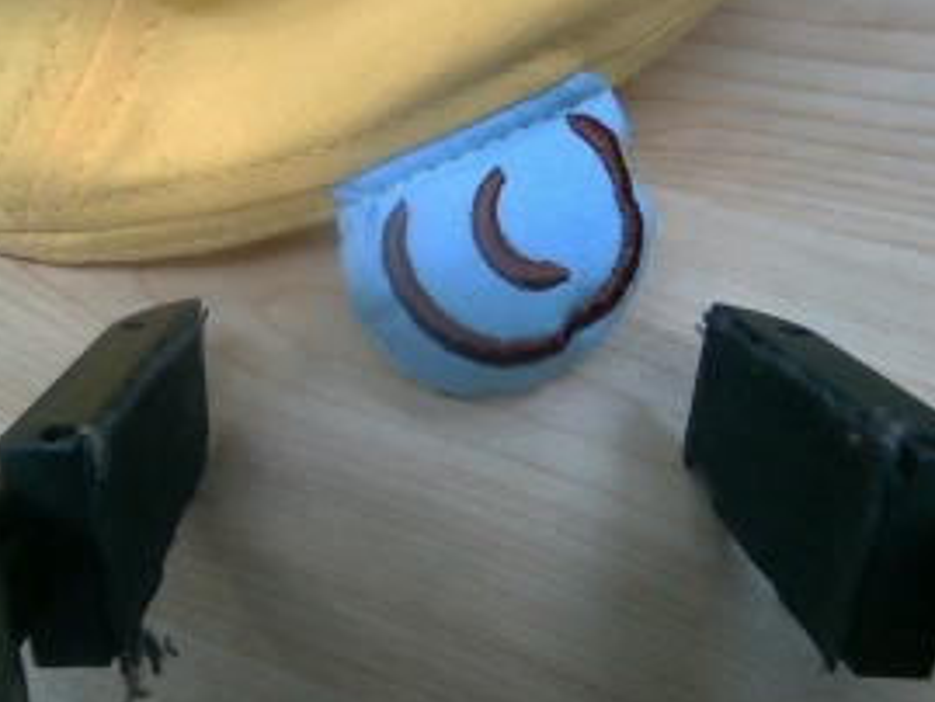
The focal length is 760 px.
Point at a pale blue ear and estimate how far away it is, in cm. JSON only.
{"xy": [495, 224], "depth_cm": 9.9}
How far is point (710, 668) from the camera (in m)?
0.096
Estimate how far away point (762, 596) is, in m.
0.100
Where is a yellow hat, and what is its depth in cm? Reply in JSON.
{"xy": [106, 78], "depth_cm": 10.3}
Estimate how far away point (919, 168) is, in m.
0.134
